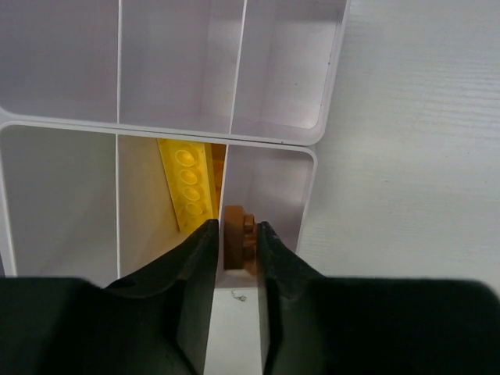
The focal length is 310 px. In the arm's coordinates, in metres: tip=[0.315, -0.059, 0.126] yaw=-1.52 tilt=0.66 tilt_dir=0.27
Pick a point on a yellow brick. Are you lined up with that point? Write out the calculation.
Yellow brick: pixel (187, 184)
Spot straight below the gripper: (235, 227)
Gap right in the image: about -0.046 m
Gap up in the image: about 0.006 m
Image right, in the arm's axes = (cos(yaw), sin(yaw)) = (cos(-1.52), sin(-1.52)) = (0.051, -0.999)
Image up, in the arm's axes = (-sin(yaw), cos(yaw)) = (0.999, 0.051)
Move = gap right * image right + gap up * image up = -0.046 * (0.051, -0.999) + 0.006 * (0.999, 0.051) = (0.004, 0.046) m
Goal = tip + move = (0.315, -0.059) + (0.004, 0.046) = (0.319, -0.013) m
Distance to move = sqrt(0.004^2 + 0.046^2) = 0.046 m
Lined up (within 0.02 m)? 0.046 >= 0.02, so no
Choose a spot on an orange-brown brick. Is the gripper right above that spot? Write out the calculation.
Orange-brown brick: pixel (237, 237)
Spot straight below the gripper: (235, 227)
Gap right in the image: about 0.003 m
Gap up in the image: about -0.002 m
Image right, in the arm's axes = (cos(yaw), sin(yaw)) = (cos(-1.52), sin(-1.52)) = (0.051, -0.999)
Image up, in the arm's axes = (-sin(yaw), cos(yaw)) = (0.999, 0.051)
Move = gap right * image right + gap up * image up = 0.003 * (0.051, -0.999) + (-0.002) * (0.999, 0.051) = (-0.002, -0.003) m
Goal = tip + move = (0.315, -0.059) + (-0.002, -0.003) = (0.313, -0.062) m
Distance to move = sqrt((-0.002)^2 + (-0.003)^2) = 0.004 m
Lined up (within 0.02 m)? 0.004 < 0.02, so yes
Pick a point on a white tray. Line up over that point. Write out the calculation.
White tray: pixel (320, 125)
Spot straight below the gripper: (235, 227)
Gap right in the image: about 0.040 m
Gap up in the image: about 0.047 m
Image right, in the arm's axes = (cos(yaw), sin(yaw)) = (cos(-1.52), sin(-1.52)) = (0.051, -0.999)
Image up, in the arm's axes = (-sin(yaw), cos(yaw)) = (0.999, 0.051)
Move = gap right * image right + gap up * image up = 0.040 * (0.051, -0.999) + 0.047 * (0.999, 0.051) = (0.049, -0.038) m
Goal = tip + move = (0.315, -0.059) + (0.049, -0.038) = (0.364, -0.097) m
Distance to move = sqrt(0.049^2 + (-0.038)^2) = 0.062 m
Lined up before moving (within 0.02 m)? 0.062 >= 0.02, so no
